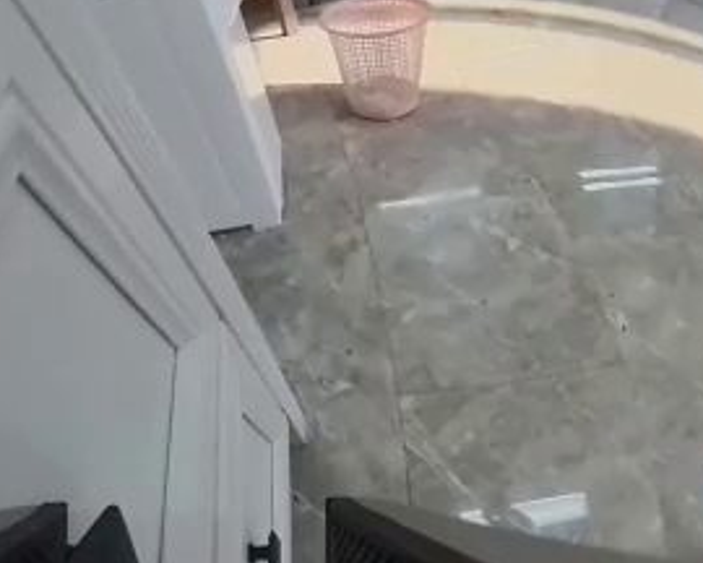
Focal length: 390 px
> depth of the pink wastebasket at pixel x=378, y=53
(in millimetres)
913
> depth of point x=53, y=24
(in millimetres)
89
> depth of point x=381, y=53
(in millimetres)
911
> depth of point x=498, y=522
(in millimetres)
550
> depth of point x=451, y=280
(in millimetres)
786
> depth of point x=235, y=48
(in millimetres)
642
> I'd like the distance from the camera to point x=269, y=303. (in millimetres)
778
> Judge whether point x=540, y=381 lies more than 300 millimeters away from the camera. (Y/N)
Y.
